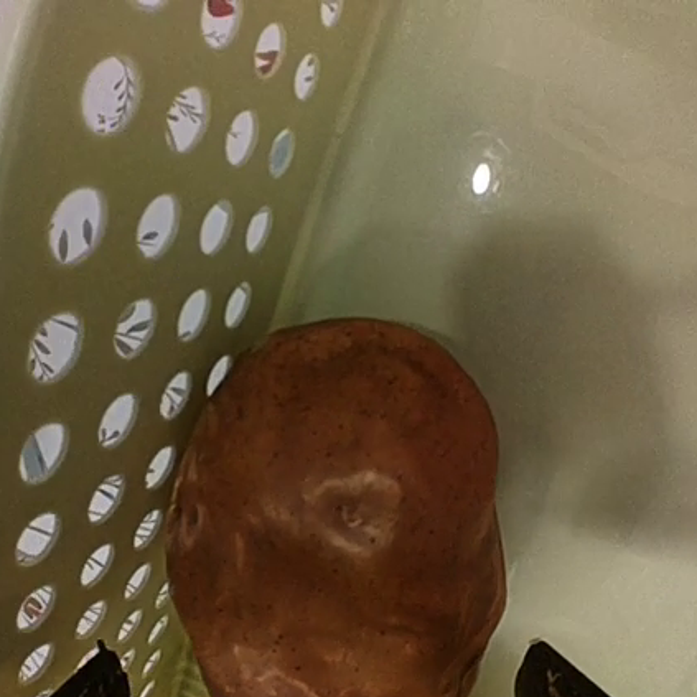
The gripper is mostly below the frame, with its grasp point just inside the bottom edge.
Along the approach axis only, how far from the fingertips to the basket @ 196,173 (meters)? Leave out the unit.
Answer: 0.017
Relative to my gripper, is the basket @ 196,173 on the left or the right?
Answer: left
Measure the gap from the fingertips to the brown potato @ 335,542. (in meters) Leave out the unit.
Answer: 0.035
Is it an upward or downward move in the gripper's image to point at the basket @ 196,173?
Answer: up
